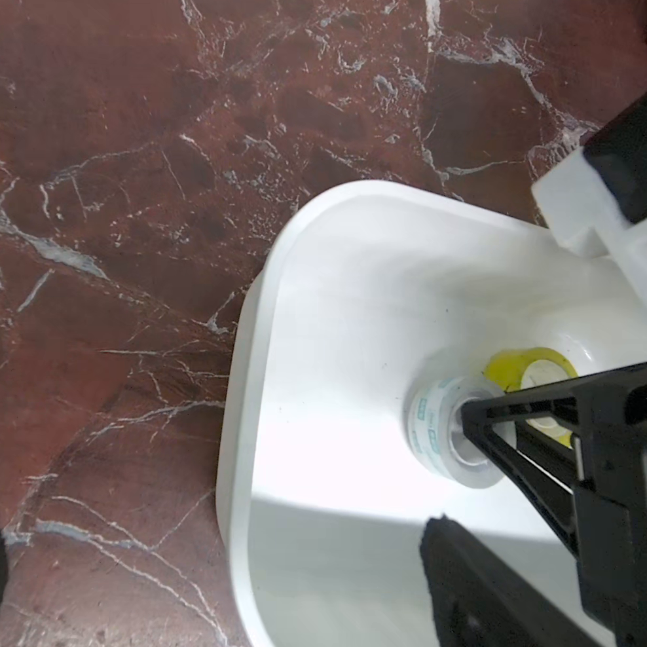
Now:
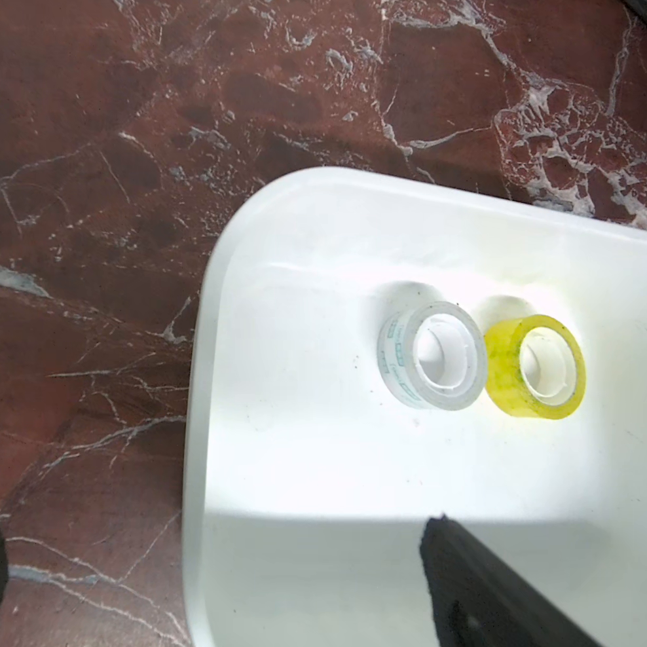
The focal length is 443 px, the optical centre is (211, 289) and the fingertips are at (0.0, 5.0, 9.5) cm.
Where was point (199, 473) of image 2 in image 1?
[248, 456]
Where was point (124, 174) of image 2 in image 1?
[182, 173]
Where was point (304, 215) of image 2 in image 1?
[352, 224]
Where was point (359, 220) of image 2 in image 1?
[401, 234]
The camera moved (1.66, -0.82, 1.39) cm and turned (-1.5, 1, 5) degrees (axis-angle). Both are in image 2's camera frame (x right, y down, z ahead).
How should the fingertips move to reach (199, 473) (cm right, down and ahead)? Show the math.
Match in image 1: (248, 456)
Lens distortion: small
With the camera's turn undone = (248, 456) rotated by (1.5, -1, -5) degrees = (254, 439)
Disparity in x = 254 − 199 = 55 px
Pixels from centre = 254 − 211 = 43 px
Depth = (focal length × move right − pixels from centre × move ahead) ÷ disparity = (443 × 1.66 − 43 × 1.39) ÷ 55 = (735.38 − 59.77) ÷ 55 = 675.61 ÷ 55 = 12.3 cm
Right of the camera ≈ -0.3 cm
Down from the camera ≈ 4.8 cm
Offset = (right, down, depth) − fingertips = (-0.3, 4.8, 12.3) − (0.0, 5.0, 9.5) = (-0.3, -0.2, 2.8) cm
Would the fingertips close on that exact spot? no
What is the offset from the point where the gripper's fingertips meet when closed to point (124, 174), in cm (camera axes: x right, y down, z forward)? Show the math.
Match in image 1: (182, 173)
Lens distortion: small
With the camera's turn undone = (182, 173) rotated by (1.5, -1, -5) degrees = (163, 164)
Disparity in x = 163 − 124 = 39 px
Pixels from centre = 163 − 211 = -48 px
Depth = (focal length × move right − pixels from centre × move ahead) ÷ disparity = (443 × 1.66 − (-48) × 1.39) ÷ 39 = (735.38 − (-66.72)) ÷ 39 = 802.1 ÷ 39 = 20.6 cm
Right of the camera ≈ -4.1 cm
Down from the camera ≈ -5.0 cm
Offset = (right, down, depth) − fingertips = (-4.1, -5.0, 20.6) − (0.0, 5.0, 9.5) = (-4.1, -10.0, 11.1) cm
Would the fingertips close on that exact spot? no
